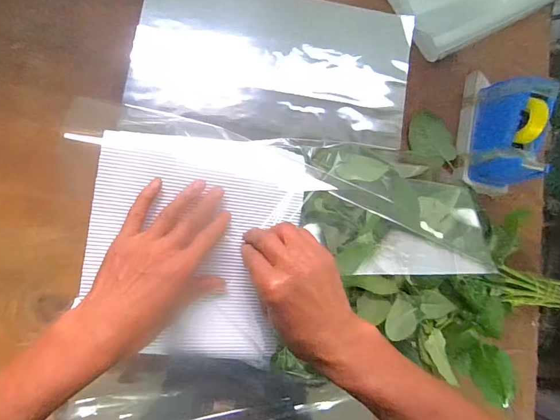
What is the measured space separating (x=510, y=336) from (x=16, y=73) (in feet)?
2.65

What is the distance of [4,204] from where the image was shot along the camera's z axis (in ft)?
1.64

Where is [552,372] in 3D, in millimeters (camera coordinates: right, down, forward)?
(693, 412, 1047)

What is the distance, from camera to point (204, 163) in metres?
0.40

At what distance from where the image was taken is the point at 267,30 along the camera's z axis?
57.2 cm

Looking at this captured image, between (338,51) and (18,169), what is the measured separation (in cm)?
49.7

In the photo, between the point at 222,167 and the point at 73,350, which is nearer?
the point at 73,350

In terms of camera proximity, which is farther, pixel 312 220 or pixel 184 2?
pixel 184 2

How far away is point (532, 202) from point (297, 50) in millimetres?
418

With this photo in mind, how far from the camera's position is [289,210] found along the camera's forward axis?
410 mm

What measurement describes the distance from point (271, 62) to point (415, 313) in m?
0.40

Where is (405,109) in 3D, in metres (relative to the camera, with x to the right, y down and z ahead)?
(0.192, -0.156, 0.595)

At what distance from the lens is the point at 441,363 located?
47.2cm

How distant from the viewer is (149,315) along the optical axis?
0.30 m

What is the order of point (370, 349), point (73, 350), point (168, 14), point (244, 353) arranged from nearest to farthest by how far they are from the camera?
1. point (73, 350)
2. point (370, 349)
3. point (244, 353)
4. point (168, 14)

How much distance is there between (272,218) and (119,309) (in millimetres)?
173

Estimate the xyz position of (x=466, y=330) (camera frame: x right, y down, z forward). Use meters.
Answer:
(0.230, 0.148, 0.498)

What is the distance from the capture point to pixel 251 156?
0.42m

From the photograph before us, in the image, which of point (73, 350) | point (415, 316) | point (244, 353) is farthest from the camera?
point (415, 316)

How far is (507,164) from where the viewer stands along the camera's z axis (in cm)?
51.1

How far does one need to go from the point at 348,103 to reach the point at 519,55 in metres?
0.28

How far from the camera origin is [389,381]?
1.002ft
